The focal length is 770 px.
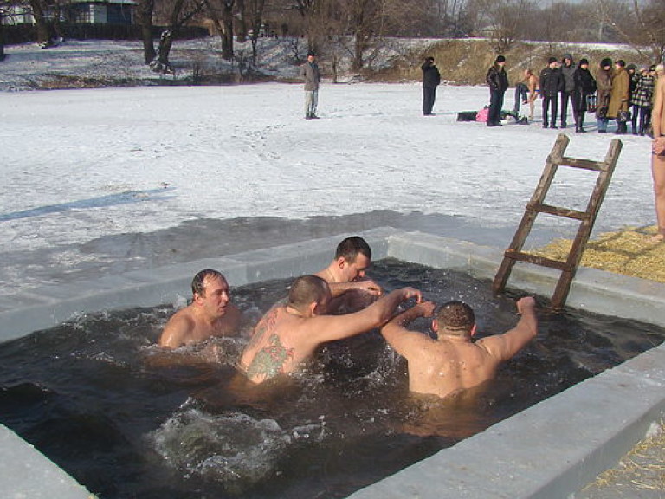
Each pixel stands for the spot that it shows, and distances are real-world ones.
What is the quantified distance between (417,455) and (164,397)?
1.58 meters

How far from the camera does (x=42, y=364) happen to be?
4906mm

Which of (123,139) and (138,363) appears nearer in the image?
(138,363)

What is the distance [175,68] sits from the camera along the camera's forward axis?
4206 cm

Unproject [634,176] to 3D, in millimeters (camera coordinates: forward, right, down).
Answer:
(12453, 4854, -1177)

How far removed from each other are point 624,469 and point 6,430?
2.65 m

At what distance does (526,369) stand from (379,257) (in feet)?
8.44

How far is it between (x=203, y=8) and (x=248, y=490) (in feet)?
160

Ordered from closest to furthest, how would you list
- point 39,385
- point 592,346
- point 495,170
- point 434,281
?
point 39,385
point 592,346
point 434,281
point 495,170

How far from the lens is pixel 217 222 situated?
28.9 ft

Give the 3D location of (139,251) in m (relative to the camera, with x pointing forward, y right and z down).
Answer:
(7.50, -1.87, 0.02)

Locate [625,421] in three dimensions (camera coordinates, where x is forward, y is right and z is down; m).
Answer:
(3.51, 1.33, 0.78)

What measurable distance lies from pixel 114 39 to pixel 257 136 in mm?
38666

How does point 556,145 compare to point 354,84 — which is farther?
point 354,84

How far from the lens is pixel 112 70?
3916cm

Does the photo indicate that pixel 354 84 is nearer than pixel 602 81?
No

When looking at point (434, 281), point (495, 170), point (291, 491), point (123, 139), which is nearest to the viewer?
point (291, 491)

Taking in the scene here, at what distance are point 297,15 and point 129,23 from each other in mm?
15082

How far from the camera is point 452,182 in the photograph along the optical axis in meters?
11.8

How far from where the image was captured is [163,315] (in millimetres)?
5703

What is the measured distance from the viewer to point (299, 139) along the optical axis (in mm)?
16391

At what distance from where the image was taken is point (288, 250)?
272 inches

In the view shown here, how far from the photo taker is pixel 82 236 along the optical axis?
8016 millimetres
